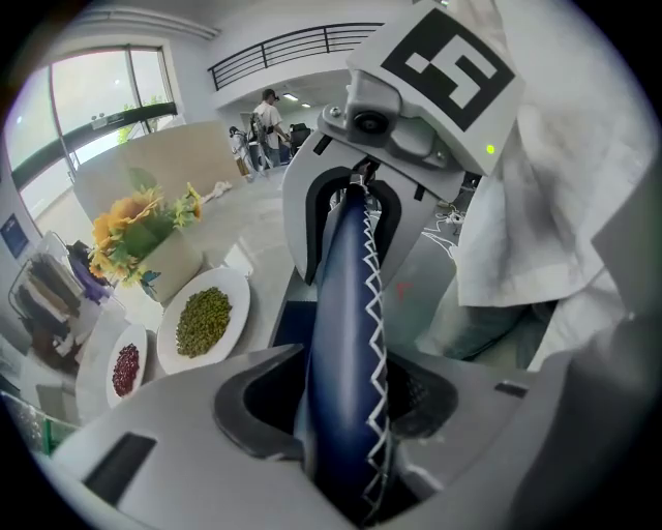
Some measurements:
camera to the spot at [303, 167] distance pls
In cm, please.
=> 10.7 centimeters
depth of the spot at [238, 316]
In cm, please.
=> 14.7 centimeters
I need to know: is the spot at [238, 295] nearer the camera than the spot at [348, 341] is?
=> no
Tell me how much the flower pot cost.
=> The photo can't show what the flower pot cost.
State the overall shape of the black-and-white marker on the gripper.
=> square
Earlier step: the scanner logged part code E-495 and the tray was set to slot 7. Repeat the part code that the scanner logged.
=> E-495
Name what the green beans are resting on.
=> a white plate
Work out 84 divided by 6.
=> 14
